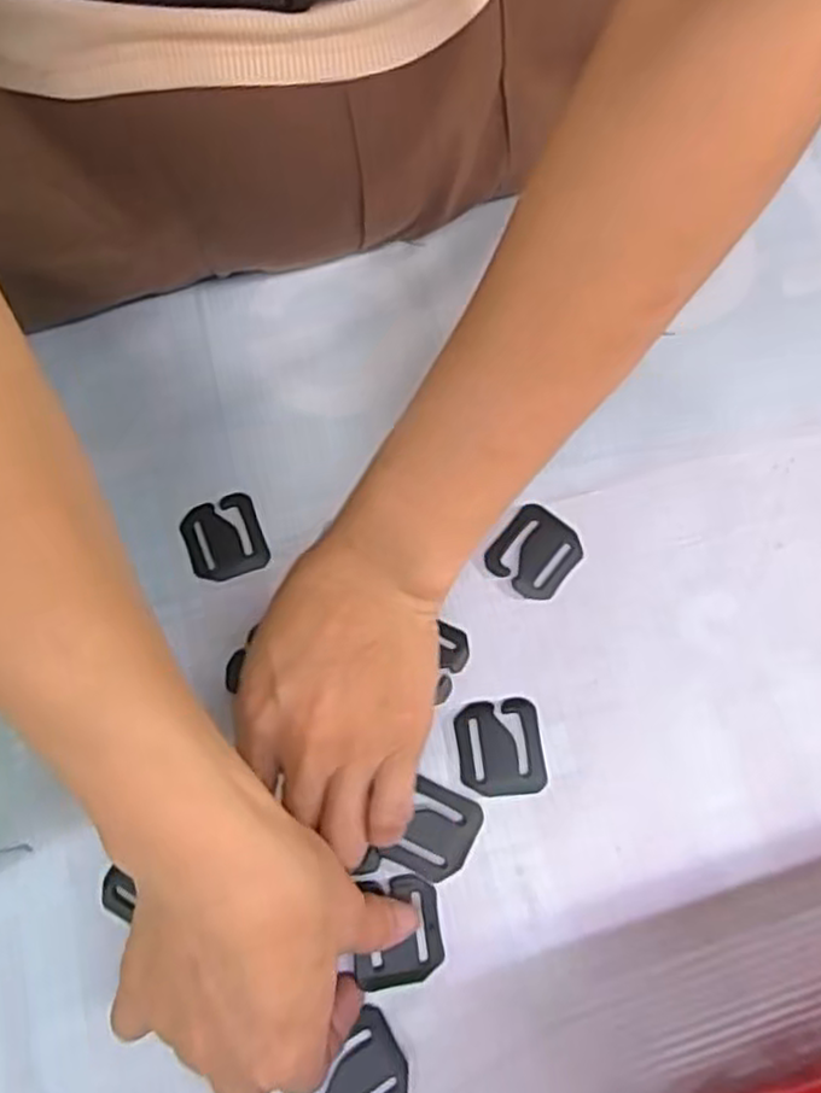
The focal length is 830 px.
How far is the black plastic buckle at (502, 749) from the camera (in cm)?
34.7
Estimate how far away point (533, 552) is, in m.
0.371
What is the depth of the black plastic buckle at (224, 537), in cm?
38.3
